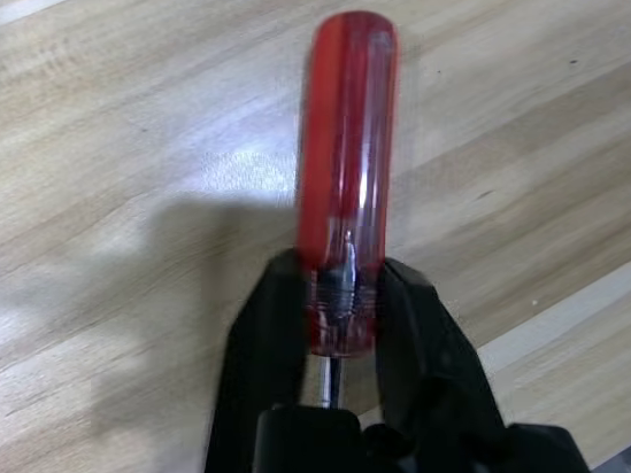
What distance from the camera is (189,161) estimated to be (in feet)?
0.415

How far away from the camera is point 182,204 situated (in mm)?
126

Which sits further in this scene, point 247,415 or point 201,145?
point 201,145

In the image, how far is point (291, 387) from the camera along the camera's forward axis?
7.8cm

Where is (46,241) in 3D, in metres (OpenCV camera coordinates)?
(-0.073, 0.001, 0.121)

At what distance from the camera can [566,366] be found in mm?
138

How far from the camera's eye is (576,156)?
14.0 cm

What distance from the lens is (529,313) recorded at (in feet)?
0.448

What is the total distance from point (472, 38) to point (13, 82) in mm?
131

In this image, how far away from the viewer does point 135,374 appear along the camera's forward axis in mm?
122

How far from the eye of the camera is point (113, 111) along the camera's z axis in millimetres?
125

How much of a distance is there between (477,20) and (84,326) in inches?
5.63

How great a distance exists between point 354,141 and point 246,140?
33 millimetres

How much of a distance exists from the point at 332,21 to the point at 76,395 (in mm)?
121

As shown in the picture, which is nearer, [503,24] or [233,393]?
[233,393]

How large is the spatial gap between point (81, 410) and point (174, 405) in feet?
0.081

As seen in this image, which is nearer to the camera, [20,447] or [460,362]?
[460,362]

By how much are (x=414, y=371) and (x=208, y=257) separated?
66 millimetres

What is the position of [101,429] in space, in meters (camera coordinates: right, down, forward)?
(-0.058, 0.052, 0.120)

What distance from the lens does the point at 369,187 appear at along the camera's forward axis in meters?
0.113

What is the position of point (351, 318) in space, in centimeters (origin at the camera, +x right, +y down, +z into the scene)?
(0.9, 2.0, 11.1)
